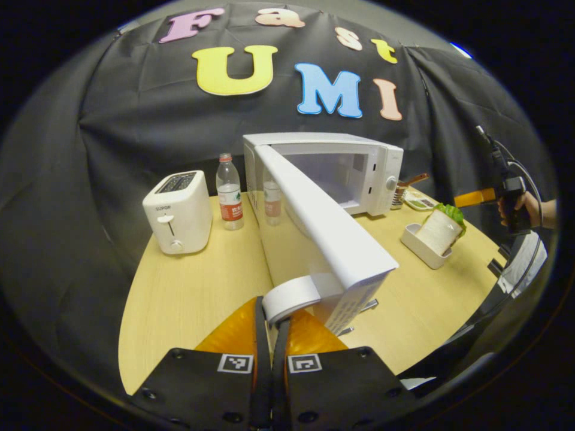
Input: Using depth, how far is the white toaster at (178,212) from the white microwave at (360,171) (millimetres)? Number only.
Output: 516
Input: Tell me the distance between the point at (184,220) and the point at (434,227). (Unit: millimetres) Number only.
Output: 629
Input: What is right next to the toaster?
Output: A clear plastic bottle with a red and white label stands next to the toaster.
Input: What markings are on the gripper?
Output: It has square black-and-white markers on it.
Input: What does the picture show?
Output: A gripper holds the handle of an open white microwave on a wooden table, with a toaster, a bottle and other items around it and colourful letters on a black backdrop.
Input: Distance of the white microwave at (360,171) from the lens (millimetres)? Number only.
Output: 548
